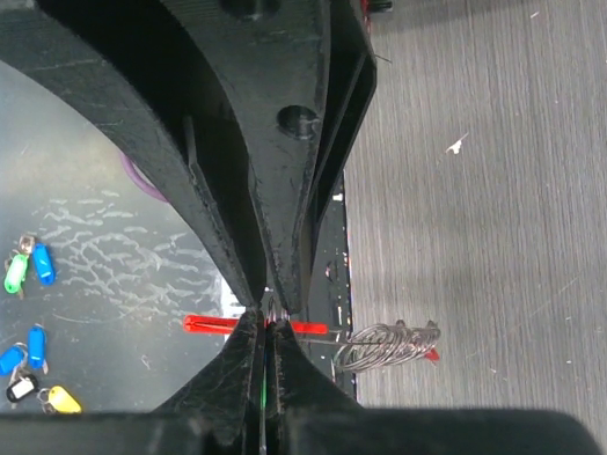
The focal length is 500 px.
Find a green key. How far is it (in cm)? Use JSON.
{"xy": [17, 263], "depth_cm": 58.6}
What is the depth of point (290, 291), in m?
0.152
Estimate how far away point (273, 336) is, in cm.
12.0
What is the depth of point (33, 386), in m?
0.577
